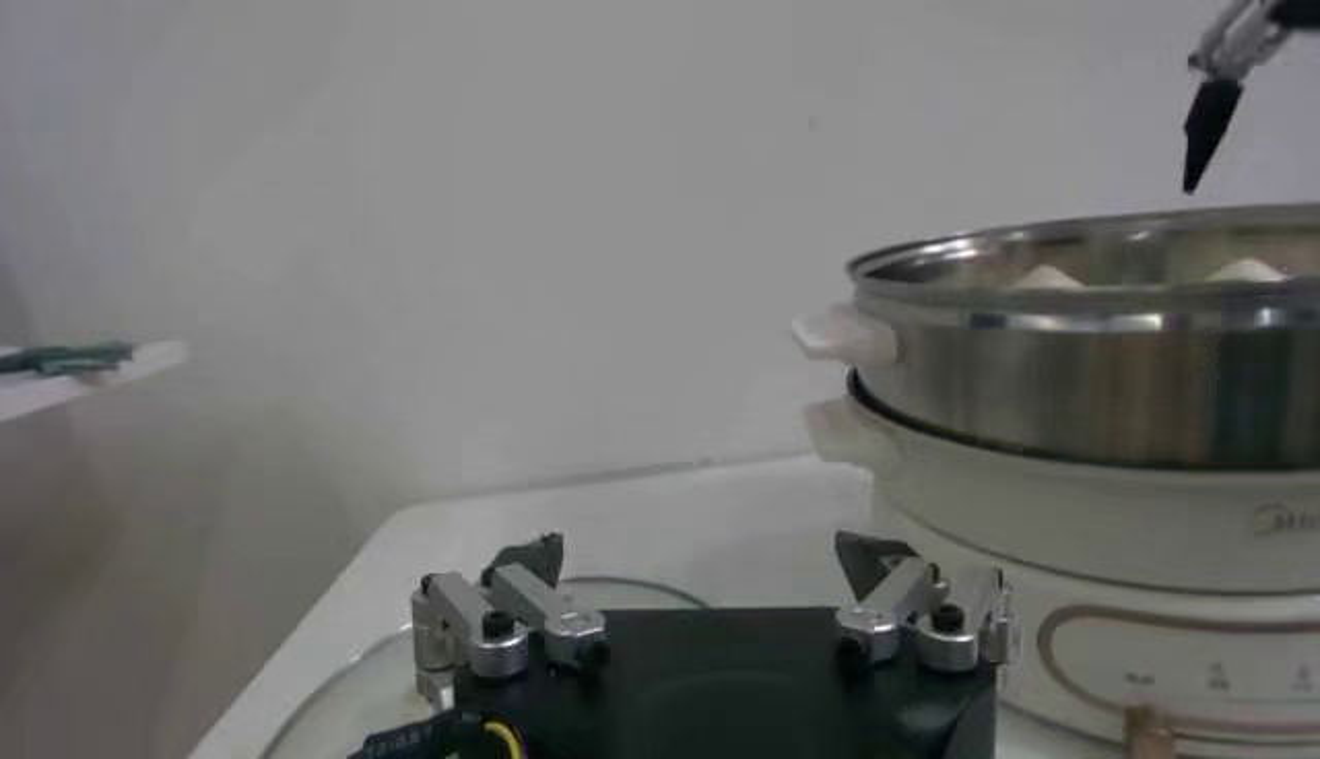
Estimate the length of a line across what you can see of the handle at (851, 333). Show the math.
Actual span ≈ 5.9 cm
Opposite edges: (792, 327), (897, 339)
Span in the image = √((897 − 792)² + (339 − 327)²) = 106 px
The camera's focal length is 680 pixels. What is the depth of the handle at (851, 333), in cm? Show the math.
Distance from the camera = focal length × actual span ÷ span in the image = 680 × 5.9 ÷ 106 = 37.8 cm
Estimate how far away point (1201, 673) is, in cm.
28.1
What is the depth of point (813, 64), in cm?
61.0
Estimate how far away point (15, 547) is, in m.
0.72
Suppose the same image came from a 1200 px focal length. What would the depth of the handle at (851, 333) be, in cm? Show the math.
Distance from the camera = focal length × actual span ÷ span in the image = 1200 × 5.9 ÷ 106 = 66.8 cm
